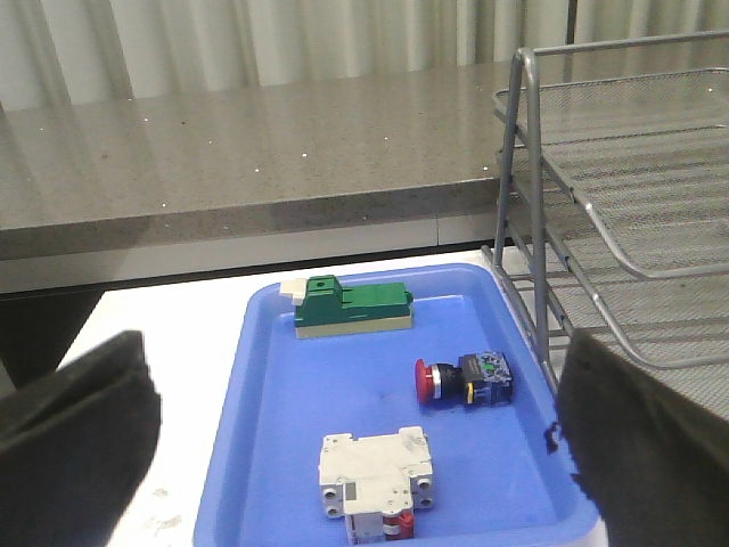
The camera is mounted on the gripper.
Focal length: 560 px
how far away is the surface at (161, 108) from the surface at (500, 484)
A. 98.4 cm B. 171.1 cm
A.
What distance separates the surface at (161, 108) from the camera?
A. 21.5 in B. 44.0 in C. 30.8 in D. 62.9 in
B.
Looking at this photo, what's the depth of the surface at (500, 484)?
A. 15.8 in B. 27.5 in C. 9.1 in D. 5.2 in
A.
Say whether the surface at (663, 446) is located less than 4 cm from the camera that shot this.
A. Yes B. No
B.
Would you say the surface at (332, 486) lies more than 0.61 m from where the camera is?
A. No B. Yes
A.
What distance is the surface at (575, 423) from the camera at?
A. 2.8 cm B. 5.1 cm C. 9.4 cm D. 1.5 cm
C.
